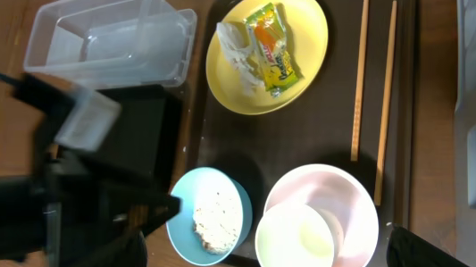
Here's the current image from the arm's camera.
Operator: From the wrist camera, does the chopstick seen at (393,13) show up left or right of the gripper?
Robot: Right, that's it.
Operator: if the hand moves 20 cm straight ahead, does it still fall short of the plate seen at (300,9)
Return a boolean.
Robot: True
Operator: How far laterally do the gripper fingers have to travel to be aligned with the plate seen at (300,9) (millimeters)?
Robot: Best guess: 50 mm to the right.
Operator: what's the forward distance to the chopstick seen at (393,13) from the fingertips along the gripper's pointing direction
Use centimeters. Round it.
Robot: Roughly 30 cm ahead of the tips.
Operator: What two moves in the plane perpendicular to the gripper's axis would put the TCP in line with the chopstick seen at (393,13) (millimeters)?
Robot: Move 151 mm to the right and 73 mm up.
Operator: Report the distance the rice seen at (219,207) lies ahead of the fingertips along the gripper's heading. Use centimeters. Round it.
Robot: I'd say 25 cm.
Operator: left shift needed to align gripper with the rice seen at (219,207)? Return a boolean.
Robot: True
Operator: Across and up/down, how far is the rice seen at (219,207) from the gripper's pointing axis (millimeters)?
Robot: To line the gripper up with the rice seen at (219,207) in its own frame, it should move 58 mm to the left and 165 mm down.
